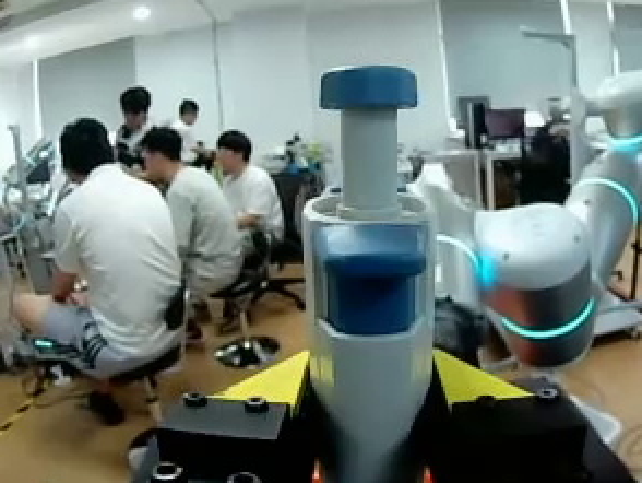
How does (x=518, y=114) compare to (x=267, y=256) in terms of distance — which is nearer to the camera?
(x=267, y=256)

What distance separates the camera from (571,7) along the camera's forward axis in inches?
186.69

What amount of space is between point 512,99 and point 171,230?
480.0 cm

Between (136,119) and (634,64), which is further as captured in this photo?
(634,64)

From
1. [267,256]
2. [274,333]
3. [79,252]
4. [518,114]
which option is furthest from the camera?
[518,114]

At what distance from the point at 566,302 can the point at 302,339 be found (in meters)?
2.386

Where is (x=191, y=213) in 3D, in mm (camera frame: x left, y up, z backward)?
(633, 126, -2198)

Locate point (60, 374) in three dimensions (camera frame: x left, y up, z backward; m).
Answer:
(1.497, -0.801, -2.288)

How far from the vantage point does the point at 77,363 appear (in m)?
1.458

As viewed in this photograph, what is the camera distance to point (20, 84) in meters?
5.127

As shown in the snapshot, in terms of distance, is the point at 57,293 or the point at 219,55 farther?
the point at 219,55

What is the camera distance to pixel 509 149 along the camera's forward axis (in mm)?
4737

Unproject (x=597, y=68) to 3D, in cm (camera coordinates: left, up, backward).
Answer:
(-357.0, 216.7, -493.3)

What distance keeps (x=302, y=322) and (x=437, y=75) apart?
3527 millimetres

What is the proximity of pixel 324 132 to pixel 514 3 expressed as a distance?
2.876 meters

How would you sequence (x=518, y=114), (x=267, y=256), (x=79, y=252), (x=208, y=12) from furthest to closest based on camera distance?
1. (x=518, y=114)
2. (x=208, y=12)
3. (x=267, y=256)
4. (x=79, y=252)

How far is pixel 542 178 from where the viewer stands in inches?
150.67

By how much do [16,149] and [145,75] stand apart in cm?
305.7

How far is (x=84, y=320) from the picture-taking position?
1.463 meters

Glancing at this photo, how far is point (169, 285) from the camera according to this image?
1.543 meters

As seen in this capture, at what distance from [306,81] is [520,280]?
4.994m

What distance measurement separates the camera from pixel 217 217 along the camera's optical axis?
227.3 cm

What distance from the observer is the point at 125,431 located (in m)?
1.891
